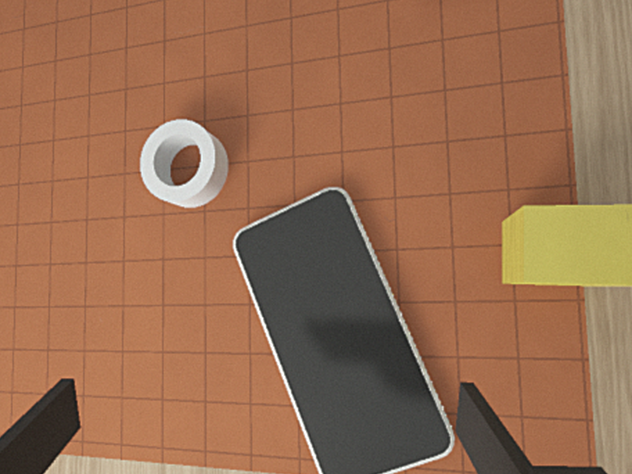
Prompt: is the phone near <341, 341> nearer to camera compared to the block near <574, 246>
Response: No.

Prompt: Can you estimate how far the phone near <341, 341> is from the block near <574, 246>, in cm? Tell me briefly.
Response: The estimated distance from the phone near <341, 341> to the block near <574, 246> is 12.0 cm.

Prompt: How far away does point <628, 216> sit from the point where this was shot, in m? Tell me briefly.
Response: Looking through the camera, point <628, 216> is about 0.183 m away.

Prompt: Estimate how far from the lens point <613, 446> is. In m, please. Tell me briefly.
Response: The depth of point <613, 446> is 0.213 m.

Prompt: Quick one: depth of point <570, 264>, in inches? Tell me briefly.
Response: From where the picture was taken, point <570, 264> is about 7.3 in away.

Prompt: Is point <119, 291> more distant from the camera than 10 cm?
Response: Yes.

